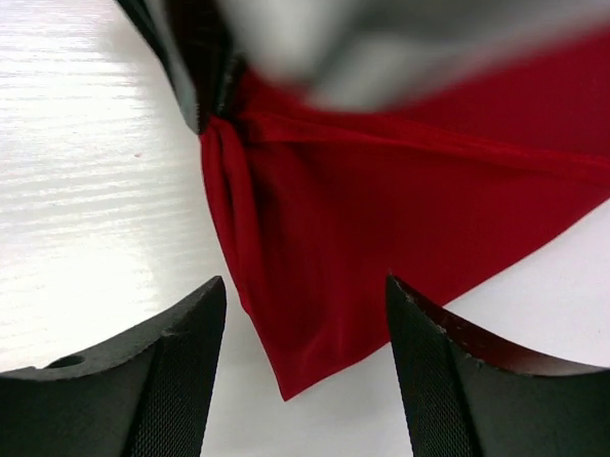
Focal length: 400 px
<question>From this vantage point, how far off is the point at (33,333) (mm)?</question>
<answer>164</answer>
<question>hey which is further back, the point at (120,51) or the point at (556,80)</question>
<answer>point at (556,80)</answer>
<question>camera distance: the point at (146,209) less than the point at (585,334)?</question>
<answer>Yes</answer>
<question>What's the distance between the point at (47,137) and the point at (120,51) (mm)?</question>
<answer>46</answer>
